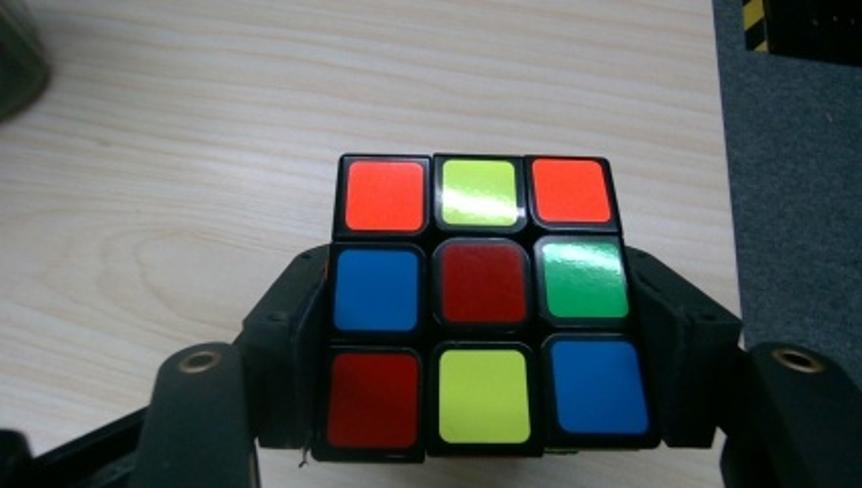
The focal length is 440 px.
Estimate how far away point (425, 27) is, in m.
0.210
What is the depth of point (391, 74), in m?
0.197
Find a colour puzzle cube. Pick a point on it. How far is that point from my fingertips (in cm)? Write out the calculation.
Where the fingertips would meet: at (465, 269), depth: about 11.2 cm
Colour puzzle cube: at (519, 303), depth: about 7.9 cm
Forward = object depth - fingertip depth = 7.9 - 11.2 = -3.3 cm
Right of the fingertips: about 0.7 cm
Down from the fingertips: about 0.4 cm
Distance = sqrt(forward^2 + right^2 + down^2) = sqrt((-3.3)^2 + 0.7^2 + 0.4^2) = 3.4 cm
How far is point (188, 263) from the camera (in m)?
0.159
